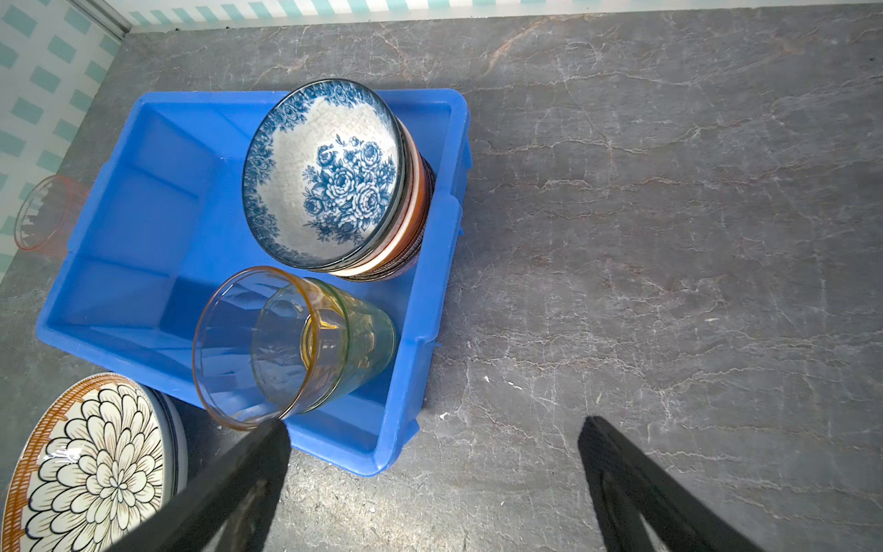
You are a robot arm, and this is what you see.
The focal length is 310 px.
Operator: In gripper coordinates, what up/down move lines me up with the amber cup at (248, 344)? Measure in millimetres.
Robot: 46 millimetres down
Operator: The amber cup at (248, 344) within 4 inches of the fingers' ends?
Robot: No
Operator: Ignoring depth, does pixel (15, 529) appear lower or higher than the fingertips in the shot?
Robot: Lower
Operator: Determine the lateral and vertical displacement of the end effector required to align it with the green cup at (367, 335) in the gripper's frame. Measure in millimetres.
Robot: 45 millimetres left, then 53 millimetres down
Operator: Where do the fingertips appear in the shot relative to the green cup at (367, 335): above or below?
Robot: Below
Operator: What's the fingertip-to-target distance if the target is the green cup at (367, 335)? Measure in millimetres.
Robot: 133 millimetres
